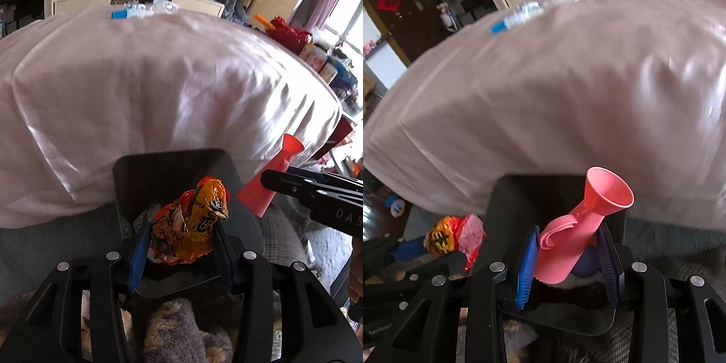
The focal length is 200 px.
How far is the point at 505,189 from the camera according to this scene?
288 millimetres

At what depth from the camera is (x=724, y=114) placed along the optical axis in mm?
100

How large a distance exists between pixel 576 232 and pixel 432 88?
0.248 metres

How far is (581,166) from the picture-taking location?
0.749 ft

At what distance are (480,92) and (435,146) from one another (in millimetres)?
133

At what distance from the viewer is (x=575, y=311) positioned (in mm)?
180

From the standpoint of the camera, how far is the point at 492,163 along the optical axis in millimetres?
267

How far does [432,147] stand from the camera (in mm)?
246

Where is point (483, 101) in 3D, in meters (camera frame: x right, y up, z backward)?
(-0.057, 0.071, -0.163)

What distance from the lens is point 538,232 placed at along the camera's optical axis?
0.376ft

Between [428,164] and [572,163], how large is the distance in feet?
0.750

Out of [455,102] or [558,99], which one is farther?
[455,102]

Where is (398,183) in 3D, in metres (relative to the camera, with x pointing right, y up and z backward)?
(-0.359, -0.004, -0.391)

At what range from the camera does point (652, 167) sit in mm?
179

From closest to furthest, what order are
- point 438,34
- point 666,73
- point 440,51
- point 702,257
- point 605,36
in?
point 666,73
point 605,36
point 702,257
point 440,51
point 438,34

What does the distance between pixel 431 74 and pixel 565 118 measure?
10.43 inches

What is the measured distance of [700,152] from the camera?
13.8cm

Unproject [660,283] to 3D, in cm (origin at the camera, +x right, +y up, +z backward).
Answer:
(4.2, -3.9, -5.8)

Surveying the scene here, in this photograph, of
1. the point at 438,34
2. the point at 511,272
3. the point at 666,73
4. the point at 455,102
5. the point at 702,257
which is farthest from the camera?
the point at 438,34

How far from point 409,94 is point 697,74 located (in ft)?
1.272

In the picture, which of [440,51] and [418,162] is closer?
[418,162]

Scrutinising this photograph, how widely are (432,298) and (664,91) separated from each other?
0.173m

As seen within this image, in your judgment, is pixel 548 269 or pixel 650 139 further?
pixel 650 139
